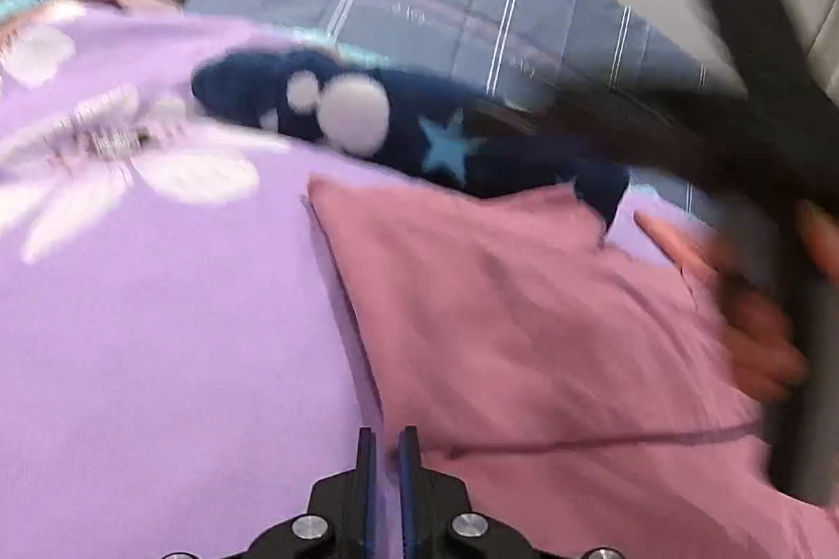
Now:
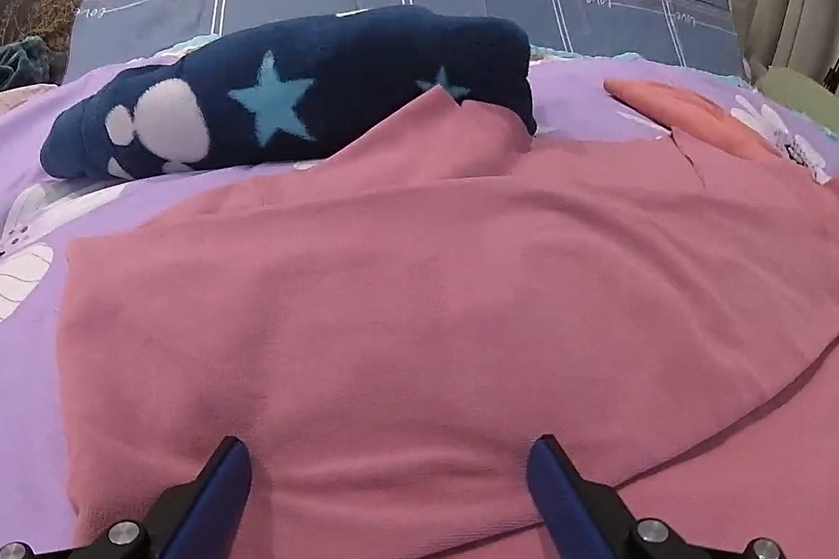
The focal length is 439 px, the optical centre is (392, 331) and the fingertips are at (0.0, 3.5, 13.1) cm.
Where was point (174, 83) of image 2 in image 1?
[371, 86]
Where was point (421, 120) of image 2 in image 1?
[555, 205]
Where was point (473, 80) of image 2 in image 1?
[589, 192]
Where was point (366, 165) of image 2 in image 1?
[519, 219]
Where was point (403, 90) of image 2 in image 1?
[543, 177]
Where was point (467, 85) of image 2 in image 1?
[583, 191]
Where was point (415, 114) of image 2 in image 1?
[553, 200]
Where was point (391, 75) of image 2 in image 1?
[541, 166]
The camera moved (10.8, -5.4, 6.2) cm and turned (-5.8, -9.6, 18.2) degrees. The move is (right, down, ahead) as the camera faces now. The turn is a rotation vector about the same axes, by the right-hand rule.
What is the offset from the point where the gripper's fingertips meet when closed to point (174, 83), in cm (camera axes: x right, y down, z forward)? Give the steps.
Match in image 1: (371, 86)
Lens distortion: too large to triangulate
Estimated depth ~ 22.1 cm
Right of the camera ~ -13.9 cm
Down from the camera ~ -15.8 cm
Offset = (right, down, depth) - fingertips = (-13.9, -15.8, 22.1) - (0.0, 3.5, 13.1) = (-13.9, -19.3, 9.0) cm
Between the fingers? no
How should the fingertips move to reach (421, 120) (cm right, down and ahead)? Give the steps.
Match in image 1: (555, 205)
Lens distortion: too large to triangulate
Estimated depth ~ 19.0 cm
Right of the camera ~ 1.4 cm
Down from the camera ~ -10.0 cm
Offset = (right, down, depth) - fingertips = (1.4, -10.0, 19.0) - (0.0, 3.5, 13.1) = (1.4, -13.5, 5.9) cm
Between the fingers? no
